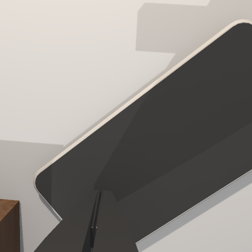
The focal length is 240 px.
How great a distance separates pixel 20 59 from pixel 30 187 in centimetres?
8.1

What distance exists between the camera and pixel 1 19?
138mm

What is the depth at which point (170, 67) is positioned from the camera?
141mm

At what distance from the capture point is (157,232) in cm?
16.2

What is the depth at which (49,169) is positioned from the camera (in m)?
0.15

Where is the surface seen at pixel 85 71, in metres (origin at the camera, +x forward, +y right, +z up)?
(0.143, -0.024, 0.032)

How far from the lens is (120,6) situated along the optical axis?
0.444 ft

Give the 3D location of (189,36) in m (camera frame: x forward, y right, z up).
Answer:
(0.137, 0.035, 0.050)

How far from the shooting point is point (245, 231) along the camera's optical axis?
0.524 ft

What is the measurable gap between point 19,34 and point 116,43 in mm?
57

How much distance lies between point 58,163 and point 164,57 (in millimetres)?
88

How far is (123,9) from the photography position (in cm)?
13.6

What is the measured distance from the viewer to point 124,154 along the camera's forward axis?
0.14 m

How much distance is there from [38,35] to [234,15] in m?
0.11

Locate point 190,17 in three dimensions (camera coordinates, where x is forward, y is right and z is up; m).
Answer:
(0.135, 0.035, 0.059)

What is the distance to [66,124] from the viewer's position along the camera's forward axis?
149 millimetres

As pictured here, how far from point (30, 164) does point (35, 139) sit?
0.02m
